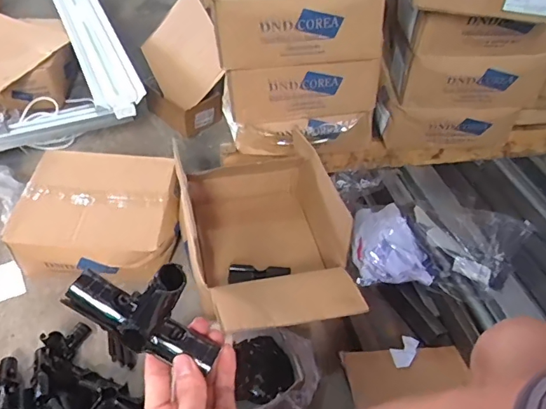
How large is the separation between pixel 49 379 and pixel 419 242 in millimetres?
744

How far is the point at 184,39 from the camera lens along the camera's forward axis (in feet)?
4.26

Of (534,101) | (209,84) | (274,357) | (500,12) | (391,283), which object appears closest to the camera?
(500,12)

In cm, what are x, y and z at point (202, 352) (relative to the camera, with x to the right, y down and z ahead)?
(-5.7, 12.0, 37.9)

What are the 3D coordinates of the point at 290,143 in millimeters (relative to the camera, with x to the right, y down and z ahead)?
(38, -136, 1040)

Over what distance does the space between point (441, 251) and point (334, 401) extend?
0.37 meters

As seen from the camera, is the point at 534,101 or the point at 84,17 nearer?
the point at 534,101

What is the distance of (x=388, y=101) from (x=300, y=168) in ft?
0.83

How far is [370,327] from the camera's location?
94.1cm

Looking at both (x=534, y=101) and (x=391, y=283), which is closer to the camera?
(x=391, y=283)

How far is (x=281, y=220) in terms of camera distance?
1.10 m

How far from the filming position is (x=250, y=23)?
832mm

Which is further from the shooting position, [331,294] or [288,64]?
[288,64]

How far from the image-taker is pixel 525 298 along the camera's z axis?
956mm

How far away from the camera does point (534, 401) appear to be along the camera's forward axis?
1.273 feet

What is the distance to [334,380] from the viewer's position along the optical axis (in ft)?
2.87

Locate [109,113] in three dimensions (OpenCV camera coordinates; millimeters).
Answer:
(-416, -231, 1193)

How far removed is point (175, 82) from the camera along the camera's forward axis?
4.558 ft

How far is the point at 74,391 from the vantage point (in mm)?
815

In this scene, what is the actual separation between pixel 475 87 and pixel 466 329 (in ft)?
1.67

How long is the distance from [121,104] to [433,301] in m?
0.87

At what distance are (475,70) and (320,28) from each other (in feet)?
1.36

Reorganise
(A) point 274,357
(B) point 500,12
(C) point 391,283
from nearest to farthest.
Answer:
(B) point 500,12, (A) point 274,357, (C) point 391,283
